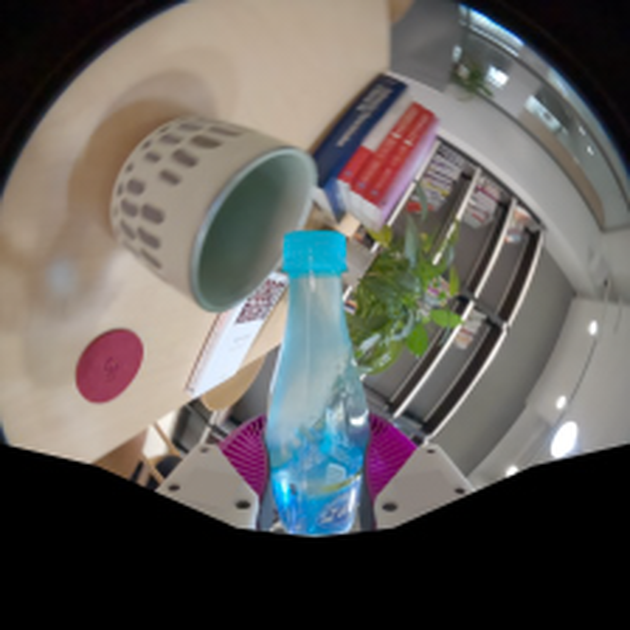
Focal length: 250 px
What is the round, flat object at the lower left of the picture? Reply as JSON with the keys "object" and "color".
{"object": "coaster", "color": "dark pink"}

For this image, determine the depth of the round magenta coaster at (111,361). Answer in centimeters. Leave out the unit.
15.4

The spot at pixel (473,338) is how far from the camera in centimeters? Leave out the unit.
181.1

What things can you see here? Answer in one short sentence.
A bottle held in a gripper, a patterned cup, a round coaster, some books, a card with a QR code, a leafy plant and shelves.

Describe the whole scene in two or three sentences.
A gripper with purple ribbed fingers is holding a bottle in front of a light wooden table. The view is tilted, and the table holds a cup with a spotted pattern and a few other items. Behind it are a green plant, shelves and a bright indoor space with ceiling lights.

